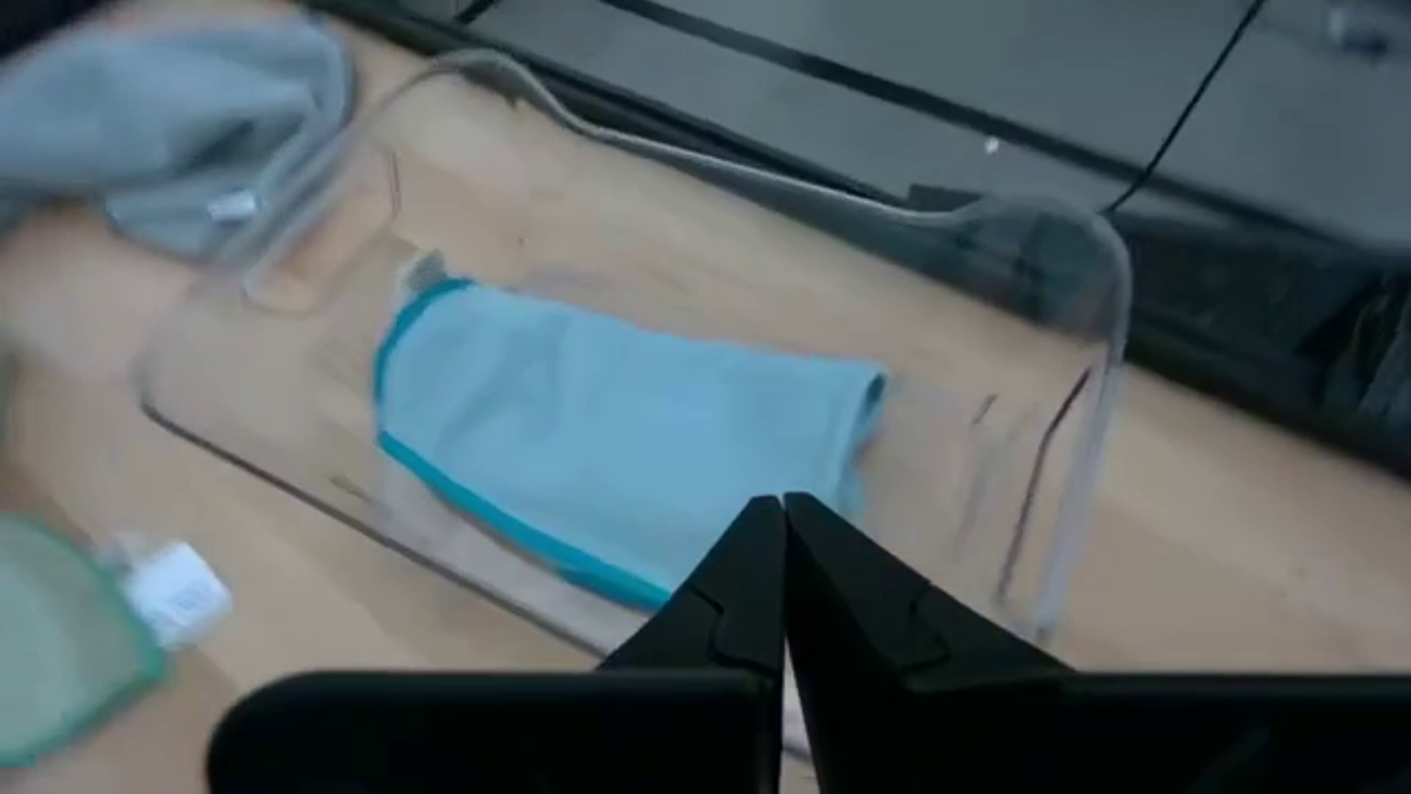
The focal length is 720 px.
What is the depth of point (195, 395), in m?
0.333
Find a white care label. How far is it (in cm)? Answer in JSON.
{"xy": [179, 596], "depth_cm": 28.1}
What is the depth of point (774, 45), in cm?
169.2
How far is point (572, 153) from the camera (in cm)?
39.5
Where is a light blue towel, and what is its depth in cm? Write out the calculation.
Position in the image: (600, 431)
Endpoints: (377, 406), (859, 505)
Size in the image = √((859 − 377)² + (505 − 406)²) = 492 px
Real size ≈ 18.8 cm
Distance = focal length × real size / size in the image = 720 × 18.8 / 492 = 27.5 cm
